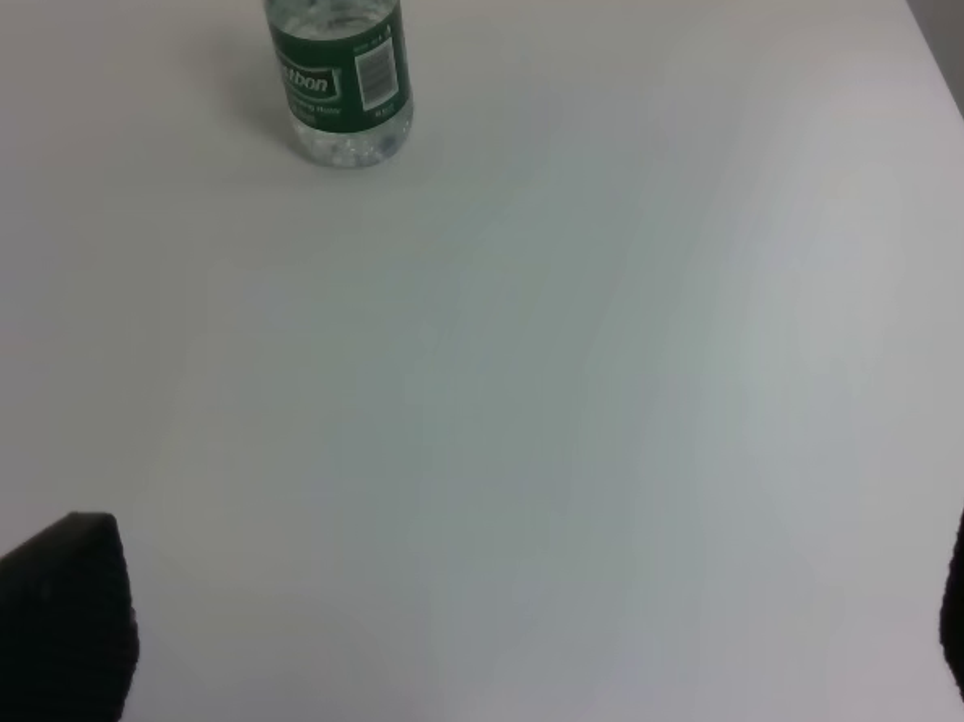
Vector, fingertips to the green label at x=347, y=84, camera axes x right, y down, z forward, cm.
-8.1, -15.4, 33.0

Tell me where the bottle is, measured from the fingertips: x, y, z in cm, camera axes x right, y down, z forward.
-8.3, -18.1, 30.8

